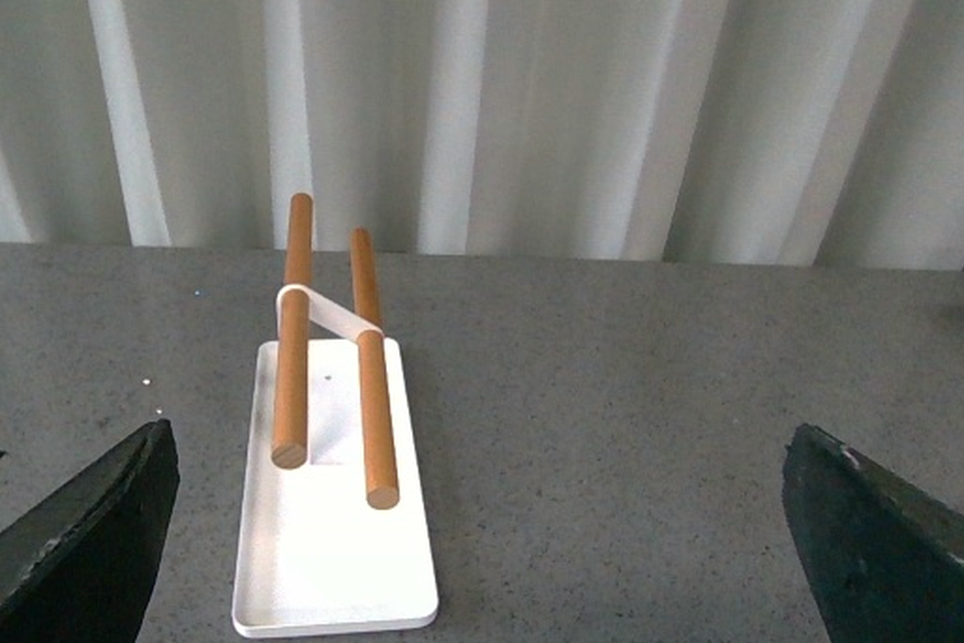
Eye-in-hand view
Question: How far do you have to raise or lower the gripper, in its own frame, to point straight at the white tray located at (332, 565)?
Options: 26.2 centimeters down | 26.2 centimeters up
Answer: 26.2 centimeters down

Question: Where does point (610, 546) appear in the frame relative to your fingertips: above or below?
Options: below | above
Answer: below

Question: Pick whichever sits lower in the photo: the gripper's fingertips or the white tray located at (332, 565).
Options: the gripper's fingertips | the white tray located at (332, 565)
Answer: the white tray located at (332, 565)

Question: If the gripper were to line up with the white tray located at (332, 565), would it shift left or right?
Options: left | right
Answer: left

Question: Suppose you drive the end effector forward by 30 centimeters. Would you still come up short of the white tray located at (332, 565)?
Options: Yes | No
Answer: No

